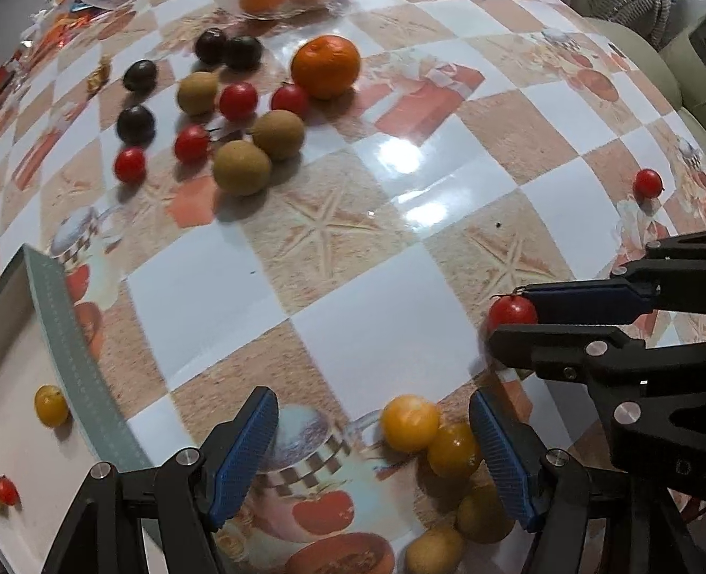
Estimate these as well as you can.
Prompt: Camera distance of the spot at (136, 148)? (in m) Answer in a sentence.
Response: From the viewpoint of this photo, the spot at (136, 148) is 0.14 m away.

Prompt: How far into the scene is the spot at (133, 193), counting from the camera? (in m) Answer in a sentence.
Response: Along the camera's viewing axis, the spot at (133, 193) is 0.15 m out.

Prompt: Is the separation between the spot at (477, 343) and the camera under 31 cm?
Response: Yes.

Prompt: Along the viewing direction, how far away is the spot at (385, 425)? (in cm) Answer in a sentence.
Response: From where the picture was taken, the spot at (385, 425) is about 11 cm away.

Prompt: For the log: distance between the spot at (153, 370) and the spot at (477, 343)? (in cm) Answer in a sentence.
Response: The Euclidean distance from the spot at (153, 370) to the spot at (477, 343) measures 15 cm.

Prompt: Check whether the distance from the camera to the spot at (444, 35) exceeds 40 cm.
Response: No.

